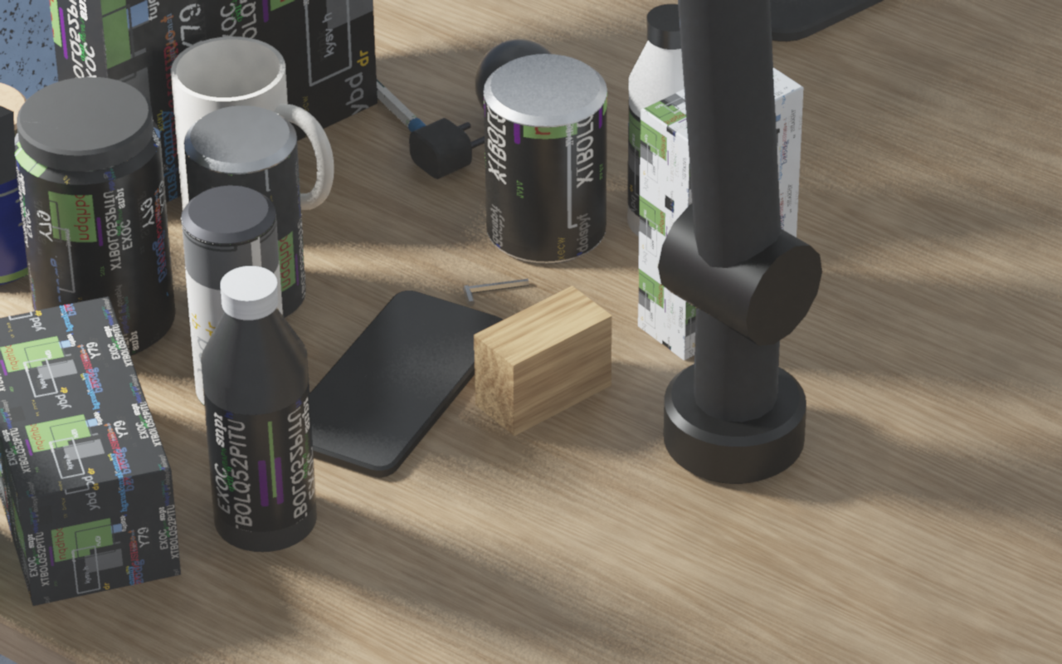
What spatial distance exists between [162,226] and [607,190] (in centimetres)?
31.0

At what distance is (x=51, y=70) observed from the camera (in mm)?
2738

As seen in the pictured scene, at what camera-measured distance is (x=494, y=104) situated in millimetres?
2142

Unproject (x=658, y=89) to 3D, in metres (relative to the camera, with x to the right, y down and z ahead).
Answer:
(0.076, -0.145, 2.146)

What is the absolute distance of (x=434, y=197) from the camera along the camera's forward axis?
2252 millimetres

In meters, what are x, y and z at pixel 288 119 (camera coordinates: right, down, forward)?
(-0.146, -0.128, 2.164)

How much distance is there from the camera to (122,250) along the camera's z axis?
2.074 m

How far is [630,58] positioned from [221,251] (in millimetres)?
458

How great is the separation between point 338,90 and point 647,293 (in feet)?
0.961

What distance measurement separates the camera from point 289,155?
208.8 centimetres

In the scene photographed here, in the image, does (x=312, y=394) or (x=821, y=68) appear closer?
(x=312, y=394)

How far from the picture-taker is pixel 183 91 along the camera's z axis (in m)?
2.153

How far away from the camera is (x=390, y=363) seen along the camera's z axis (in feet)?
6.922

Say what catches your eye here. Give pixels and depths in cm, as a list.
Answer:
- block (543,360): 205.2 cm
- hex key (492,287): 217.4 cm

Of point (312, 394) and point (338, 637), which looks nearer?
point (338, 637)

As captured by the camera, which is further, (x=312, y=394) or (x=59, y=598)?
(x=312, y=394)

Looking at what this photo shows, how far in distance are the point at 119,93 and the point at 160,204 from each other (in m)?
0.069

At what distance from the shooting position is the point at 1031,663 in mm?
1919
